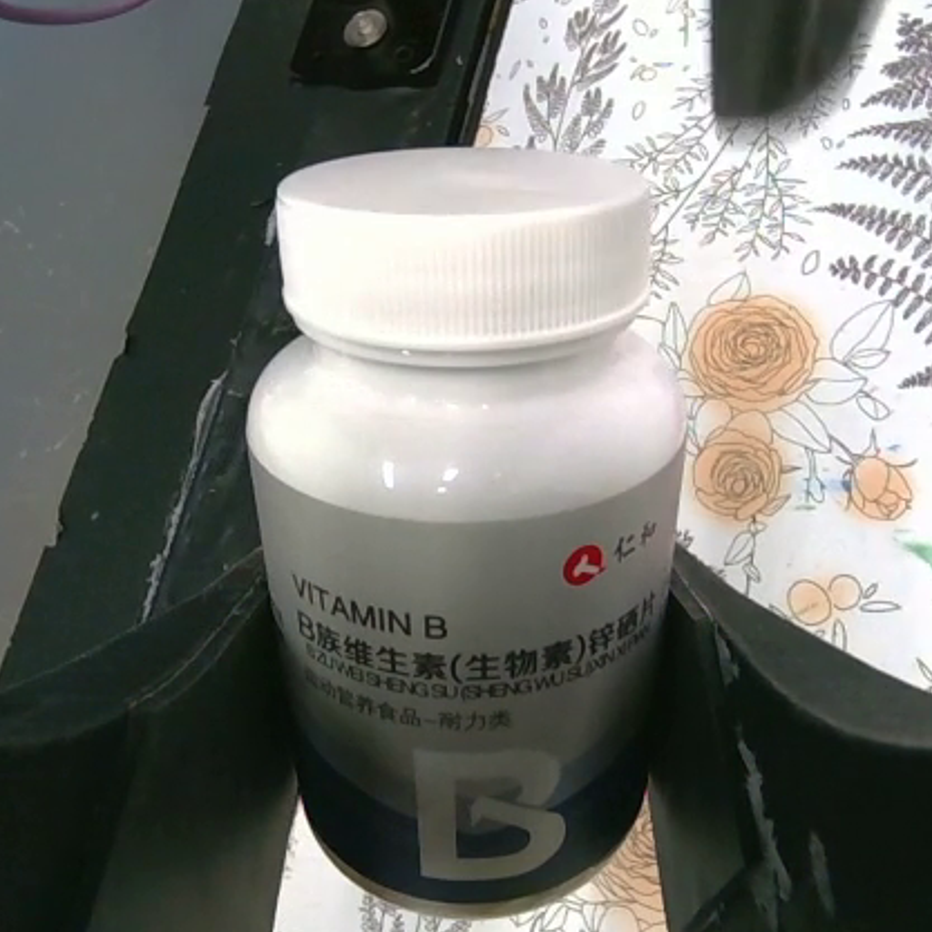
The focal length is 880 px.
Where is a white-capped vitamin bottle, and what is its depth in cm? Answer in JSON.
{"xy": [466, 432], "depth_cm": 8.2}
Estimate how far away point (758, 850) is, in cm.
7.6
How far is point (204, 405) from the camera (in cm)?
33.2
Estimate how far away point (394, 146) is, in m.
0.354
